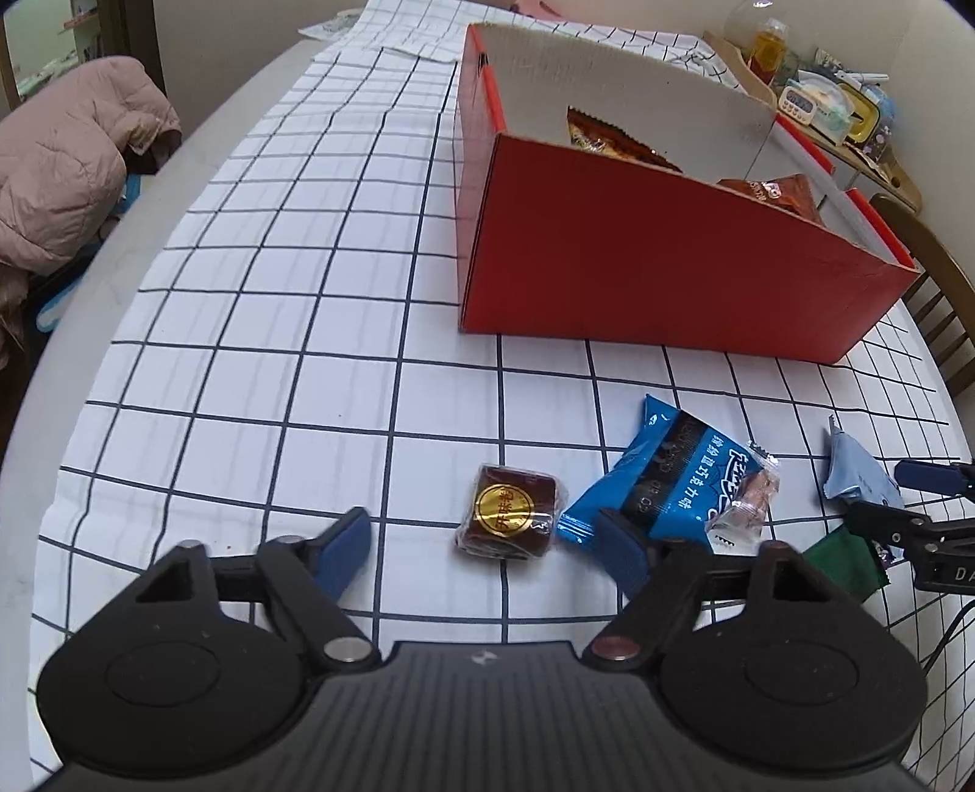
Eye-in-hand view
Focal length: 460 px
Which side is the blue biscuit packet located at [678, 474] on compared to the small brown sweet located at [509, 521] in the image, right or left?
right
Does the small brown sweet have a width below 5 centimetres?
yes
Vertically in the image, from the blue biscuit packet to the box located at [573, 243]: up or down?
up
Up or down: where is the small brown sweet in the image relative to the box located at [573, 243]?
down
